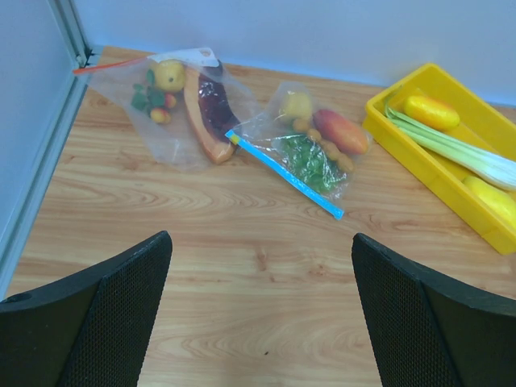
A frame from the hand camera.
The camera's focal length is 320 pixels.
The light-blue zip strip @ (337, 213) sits 38 centimetres from the gripper's fingertips.
